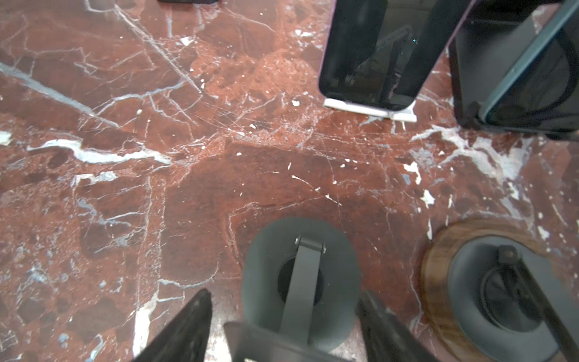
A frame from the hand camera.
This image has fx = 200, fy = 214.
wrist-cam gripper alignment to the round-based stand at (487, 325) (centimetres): 13 to the right / 4 down
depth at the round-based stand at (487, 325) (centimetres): 13
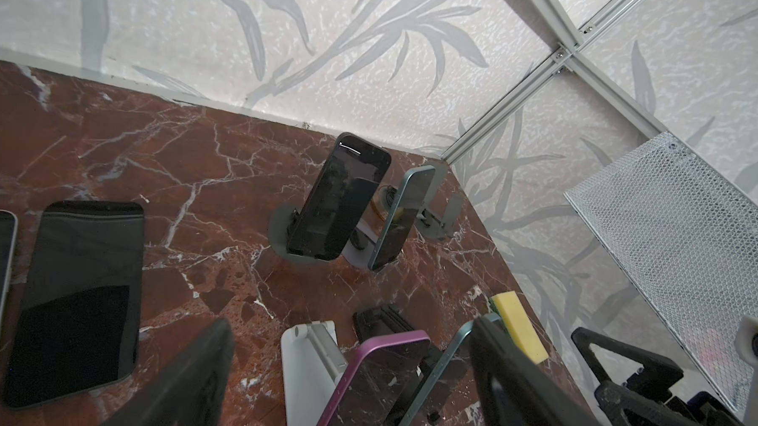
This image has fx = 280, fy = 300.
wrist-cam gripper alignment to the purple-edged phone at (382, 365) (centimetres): 2 to the right / 12 down
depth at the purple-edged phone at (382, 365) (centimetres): 20
